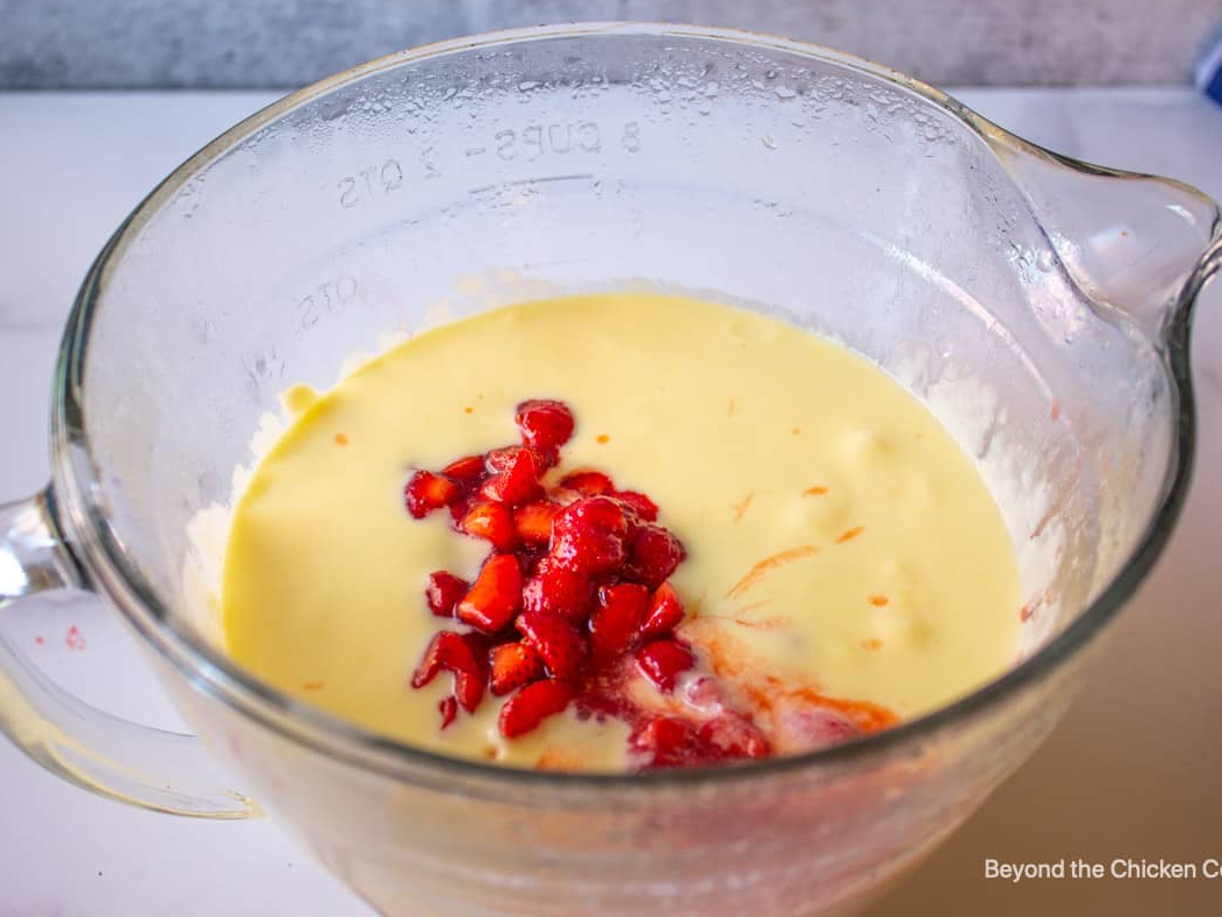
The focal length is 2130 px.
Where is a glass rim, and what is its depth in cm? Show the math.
Pixel: (418, 767)
Opposite edges: (59, 507), (1188, 432)
Apparent size = √((1188 - 59)² + (507 - 432)²) = 1131 px
Actual size ≈ 20.5 cm
Distance = focal length · actual size / apparent size = 2130 · 20.5 / 1131 = 38.6 cm
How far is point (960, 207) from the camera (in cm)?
51.2
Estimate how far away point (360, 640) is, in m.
0.463
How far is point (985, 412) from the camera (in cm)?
51.4
